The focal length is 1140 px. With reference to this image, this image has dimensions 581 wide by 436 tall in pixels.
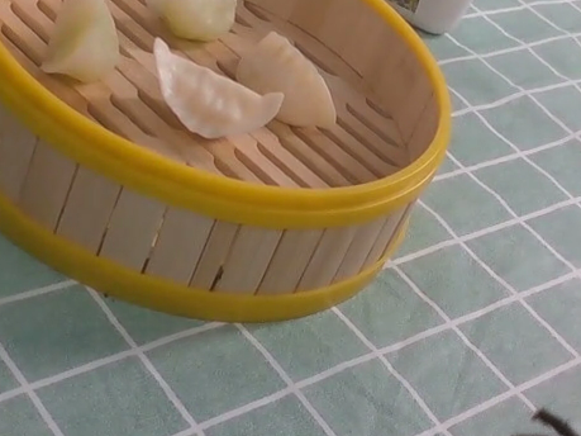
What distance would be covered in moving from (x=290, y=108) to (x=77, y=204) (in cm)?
14.7

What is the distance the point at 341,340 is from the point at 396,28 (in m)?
0.167

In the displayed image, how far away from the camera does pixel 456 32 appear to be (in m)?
0.775

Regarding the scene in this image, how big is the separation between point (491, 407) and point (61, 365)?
188 mm

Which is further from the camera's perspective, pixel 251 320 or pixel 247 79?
pixel 247 79

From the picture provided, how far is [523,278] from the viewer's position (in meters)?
0.581

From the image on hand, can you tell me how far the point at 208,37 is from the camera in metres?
0.580

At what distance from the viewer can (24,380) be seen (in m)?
0.409

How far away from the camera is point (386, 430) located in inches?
18.13

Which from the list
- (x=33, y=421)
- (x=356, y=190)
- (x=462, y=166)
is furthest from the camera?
(x=462, y=166)

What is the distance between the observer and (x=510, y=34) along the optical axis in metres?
0.804

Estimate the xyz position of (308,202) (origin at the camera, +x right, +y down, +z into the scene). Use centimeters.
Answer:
(0.7, -0.6, 44.2)

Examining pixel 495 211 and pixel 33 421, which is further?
pixel 495 211

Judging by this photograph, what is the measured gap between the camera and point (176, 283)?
451 mm

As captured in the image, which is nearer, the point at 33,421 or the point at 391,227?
the point at 33,421

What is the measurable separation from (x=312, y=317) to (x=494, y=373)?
0.086 meters

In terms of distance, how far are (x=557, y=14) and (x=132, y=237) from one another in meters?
0.519

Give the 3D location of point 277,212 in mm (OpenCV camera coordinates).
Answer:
(-5, -2, 436)

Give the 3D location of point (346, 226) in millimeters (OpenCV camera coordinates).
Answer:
(22, 3, 461)

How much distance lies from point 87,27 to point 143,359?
0.546 feet

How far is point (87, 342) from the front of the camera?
43.5 cm

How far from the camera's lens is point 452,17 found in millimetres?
718

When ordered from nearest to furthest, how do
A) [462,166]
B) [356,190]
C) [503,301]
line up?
[356,190] < [503,301] < [462,166]
